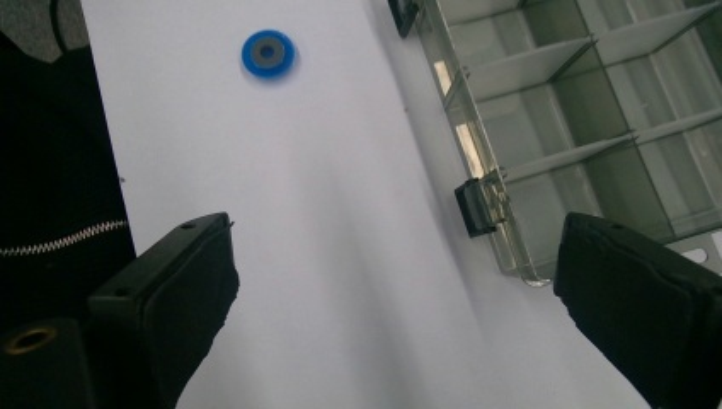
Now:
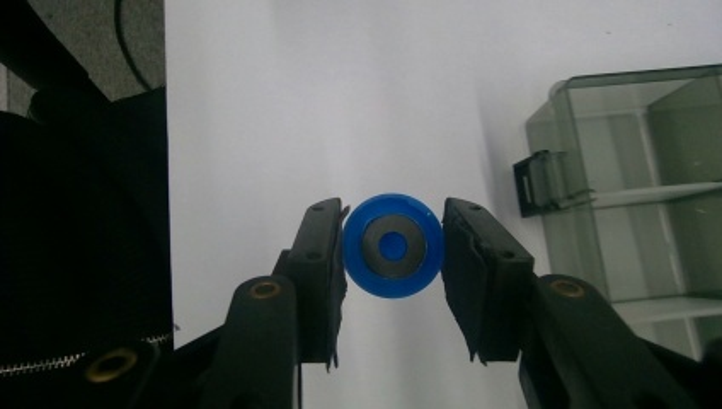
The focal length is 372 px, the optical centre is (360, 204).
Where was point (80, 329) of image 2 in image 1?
[43, 222]
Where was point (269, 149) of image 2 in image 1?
[178, 22]
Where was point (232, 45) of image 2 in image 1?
out of view
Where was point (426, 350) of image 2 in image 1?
[338, 159]
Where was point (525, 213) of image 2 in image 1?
[400, 31]
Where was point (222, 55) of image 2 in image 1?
out of view
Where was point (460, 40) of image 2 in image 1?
out of view
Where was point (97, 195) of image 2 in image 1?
[42, 118]
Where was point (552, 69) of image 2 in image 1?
out of view
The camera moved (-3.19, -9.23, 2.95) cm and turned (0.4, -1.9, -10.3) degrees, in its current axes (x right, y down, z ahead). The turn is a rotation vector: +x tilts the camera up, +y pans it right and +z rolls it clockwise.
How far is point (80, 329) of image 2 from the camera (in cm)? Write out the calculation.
Same point in image 1: (43, 222)
Lens distortion: small
Without the rotation = (43, 222) rotated by (-0.4, 1.9, 10.3) degrees = (65, 170)
Disparity in y = 170 − 329 = -159 px
Pixels from centre = 170 − 204 = -34 px
Depth = (focal length × move down − pixels from centre × move ahead) ÷ disparity = (372 × (-9.23) − (-34) × 2.95) ÷ (-159) = (-3433.56 − (-100.3)) ÷ (-159) = -3333.26 ÷ (-159) = 21.0 cm
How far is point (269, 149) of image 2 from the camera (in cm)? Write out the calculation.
Same point in image 1: (178, 22)
Lens distortion: small
Without the rotation = (178, 22) rotated by (-0.4, 1.9, 10.3) degrees = (228, 0)
Disparity in y = 0 − 149 = -149 px
Pixels from centre = 0 − 204 = -204 px
Depth = (focal length × move down − pixels from centre × move ahead) ÷ disparity = (372 × (-9.23) − (-204) × 2.95) ÷ (-149) = (-3433.56 − (-601.8)) ÷ (-149) = -2831.76 ÷ (-149) = 19.0 cm
